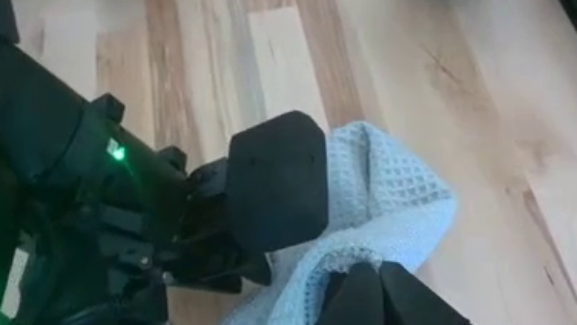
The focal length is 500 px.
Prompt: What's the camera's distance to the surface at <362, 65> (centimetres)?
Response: 41.1

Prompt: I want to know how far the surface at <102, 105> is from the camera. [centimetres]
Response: 22.3

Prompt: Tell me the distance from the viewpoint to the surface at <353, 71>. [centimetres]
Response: 40.9

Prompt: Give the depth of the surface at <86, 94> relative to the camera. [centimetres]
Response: 41.4

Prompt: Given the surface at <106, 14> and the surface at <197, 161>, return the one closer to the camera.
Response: surface at <197, 161>

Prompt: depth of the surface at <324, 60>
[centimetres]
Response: 41.6

